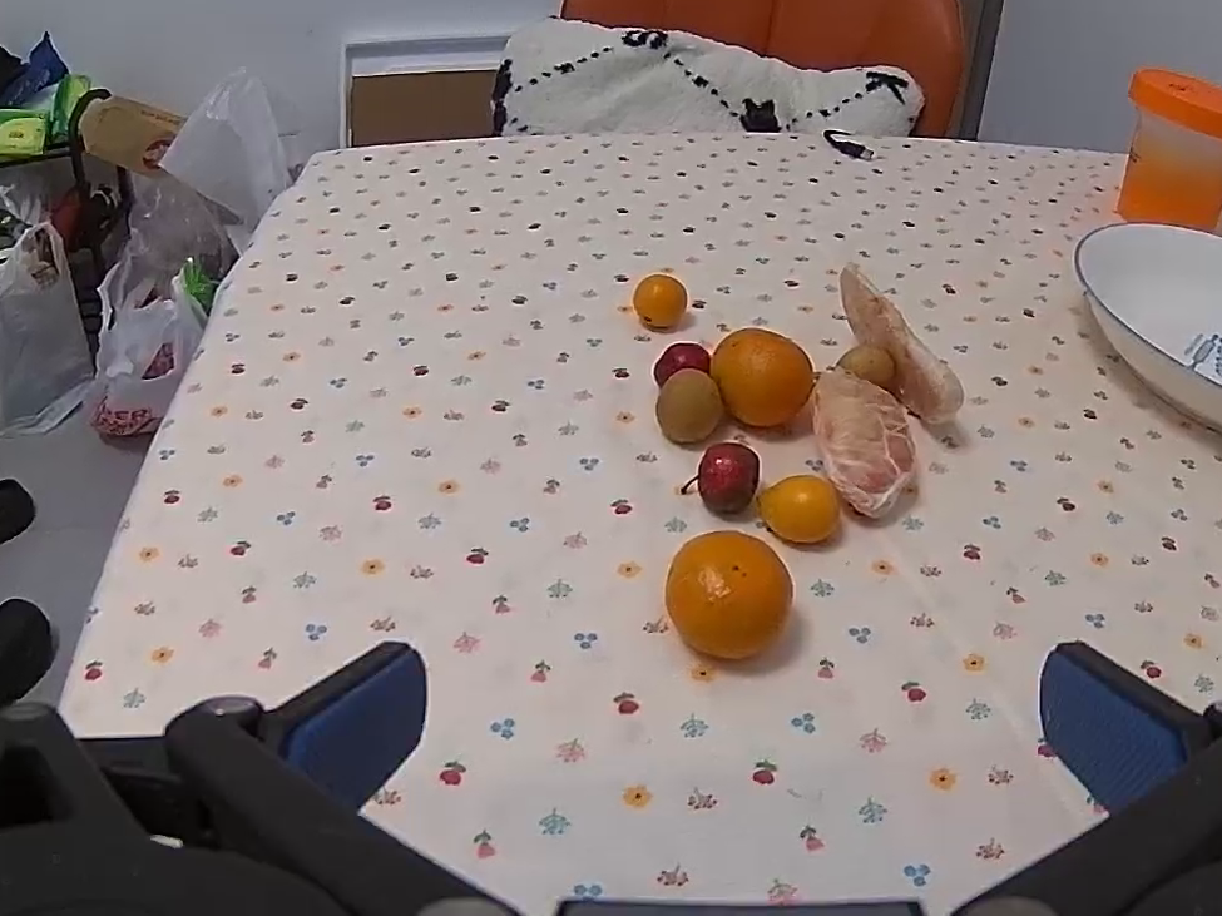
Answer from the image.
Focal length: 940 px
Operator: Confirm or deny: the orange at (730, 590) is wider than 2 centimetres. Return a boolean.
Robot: true
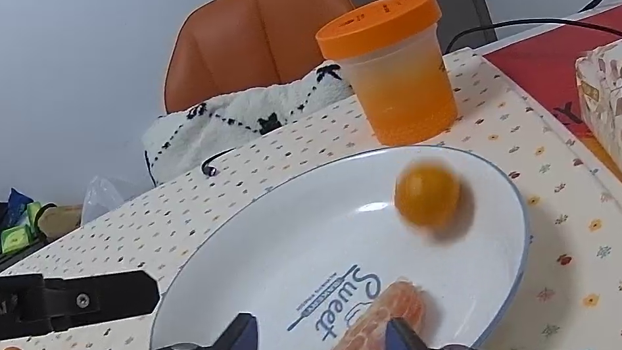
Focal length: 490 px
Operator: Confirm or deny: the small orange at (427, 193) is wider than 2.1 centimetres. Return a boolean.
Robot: true
